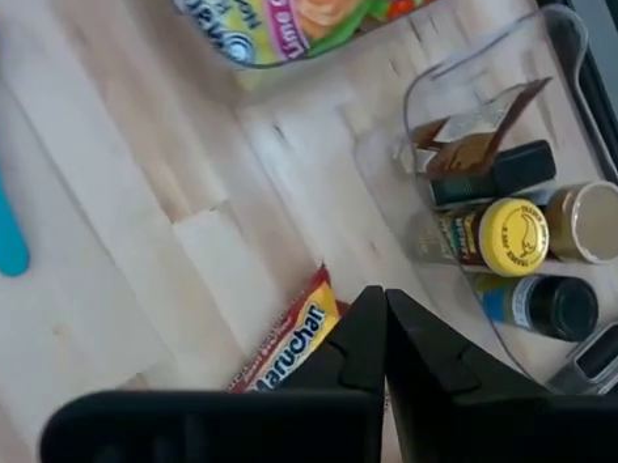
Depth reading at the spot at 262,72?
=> 331 millimeters
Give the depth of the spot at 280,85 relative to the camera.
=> 335 millimeters
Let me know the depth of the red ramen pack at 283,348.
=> 295 millimeters
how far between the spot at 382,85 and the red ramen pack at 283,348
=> 230 millimeters
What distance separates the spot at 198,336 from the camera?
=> 312 millimeters
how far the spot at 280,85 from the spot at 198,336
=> 199 millimeters
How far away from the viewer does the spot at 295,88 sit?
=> 338 millimeters
